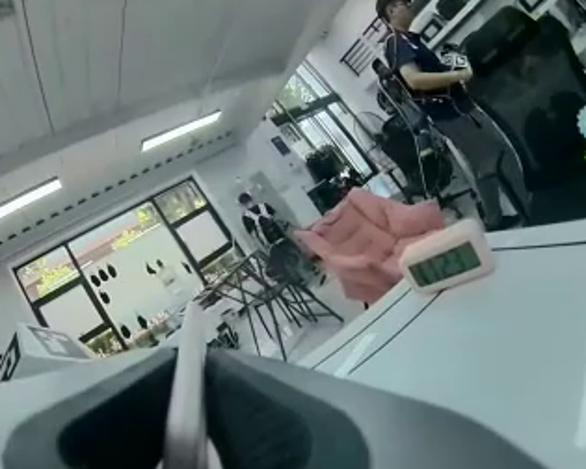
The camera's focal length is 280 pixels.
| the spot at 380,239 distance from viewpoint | 76.3 inches |
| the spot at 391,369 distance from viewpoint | 14.7 inches |
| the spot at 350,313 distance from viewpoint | 102.4 inches |
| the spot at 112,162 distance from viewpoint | 123.1 inches |
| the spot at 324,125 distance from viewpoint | 183.9 inches |
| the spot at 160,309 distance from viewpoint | 154.7 inches |
